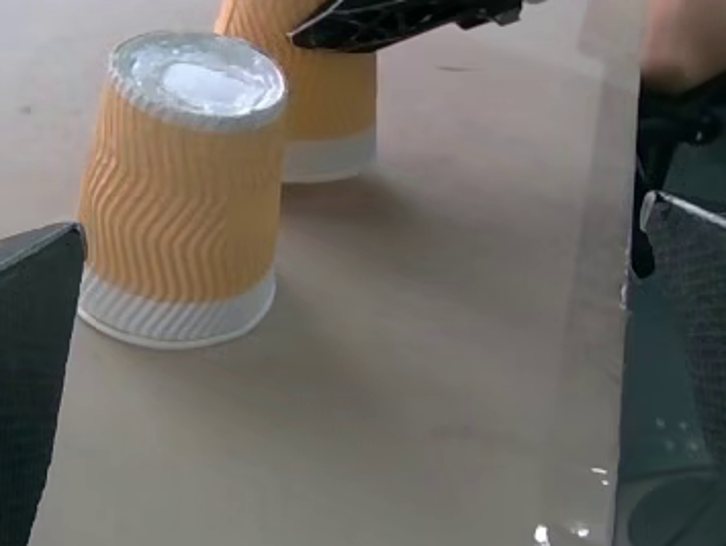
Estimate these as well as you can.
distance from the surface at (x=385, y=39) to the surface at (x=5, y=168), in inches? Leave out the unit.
6.2

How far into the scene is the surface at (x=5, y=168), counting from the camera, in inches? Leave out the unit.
12.1

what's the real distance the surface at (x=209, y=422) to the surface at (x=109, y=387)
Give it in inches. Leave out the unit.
1.3

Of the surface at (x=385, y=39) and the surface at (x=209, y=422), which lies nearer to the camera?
surface at (x=209, y=422)

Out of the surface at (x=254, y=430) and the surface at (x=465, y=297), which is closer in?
surface at (x=254, y=430)

